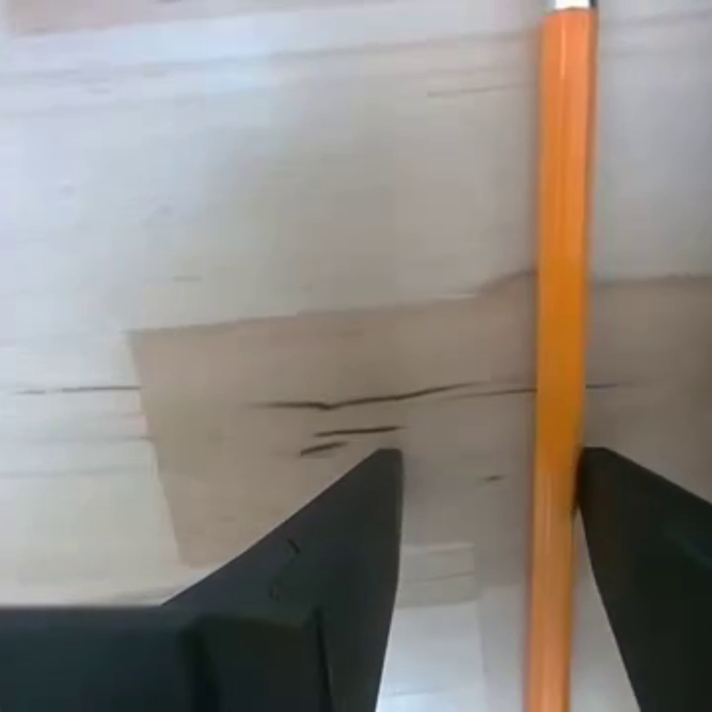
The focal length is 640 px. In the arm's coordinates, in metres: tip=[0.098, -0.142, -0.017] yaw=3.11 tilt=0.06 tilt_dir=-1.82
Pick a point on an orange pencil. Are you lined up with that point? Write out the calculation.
Orange pencil: at (570, 30)
Where the gripper would land: (491, 468)
Gap right in the image ≈ 0.008 m
Gap up in the image ≈ 0.066 m
Image right, in the arm's axes = (cos(yaw), sin(yaw)) = (cos(3.11), sin(3.11)) = (-1.000, 0.032)
Image up, in the arm's axes = (-sin(yaw), cos(yaw)) = (-0.032, -1.000)
Move = gap right × image right + gap up × image up = 0.008 × (-1.000, 0.032) + 0.066 × (-0.032, -1.000) = (-0.010, -0.066) m
Goal = tip + move = (0.098, -0.142) + (-0.010, -0.066) = (0.088, -0.208) m
Length of the move = √((-0.010)² + (-0.066)²) = 0.067 m
Lined up (within 0.02 m)? 0.067 ≥ 0.02, so no
